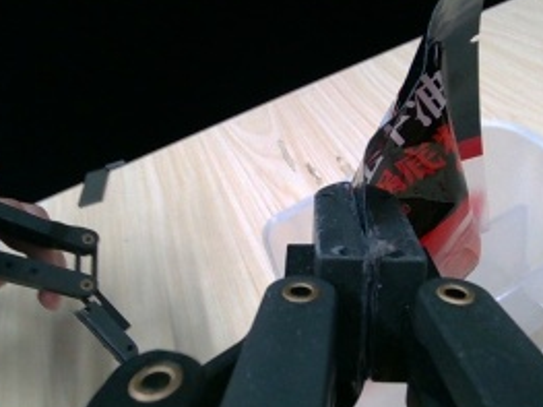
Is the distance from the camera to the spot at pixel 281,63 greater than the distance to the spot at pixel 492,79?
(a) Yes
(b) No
a
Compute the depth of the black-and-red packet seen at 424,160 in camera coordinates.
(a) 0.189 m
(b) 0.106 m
b
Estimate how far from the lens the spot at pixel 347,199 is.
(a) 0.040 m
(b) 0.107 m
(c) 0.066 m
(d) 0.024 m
b
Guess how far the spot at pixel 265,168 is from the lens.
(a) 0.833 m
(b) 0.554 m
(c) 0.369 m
c
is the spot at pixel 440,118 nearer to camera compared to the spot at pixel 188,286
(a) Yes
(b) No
a
